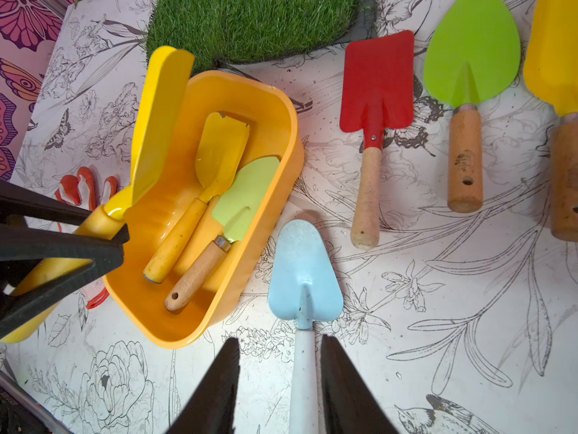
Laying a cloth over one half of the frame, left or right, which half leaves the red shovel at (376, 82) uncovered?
left
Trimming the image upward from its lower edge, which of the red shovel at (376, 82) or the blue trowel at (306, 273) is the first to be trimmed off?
the blue trowel
